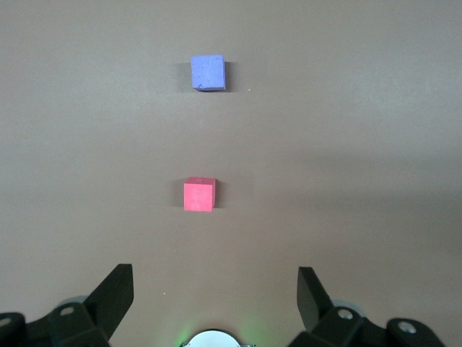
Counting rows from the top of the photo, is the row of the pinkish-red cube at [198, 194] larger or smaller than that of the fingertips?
Smaller
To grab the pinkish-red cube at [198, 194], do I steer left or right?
Left
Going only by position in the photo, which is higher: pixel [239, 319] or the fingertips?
The fingertips
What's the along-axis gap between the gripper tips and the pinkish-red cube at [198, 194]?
42.0 cm
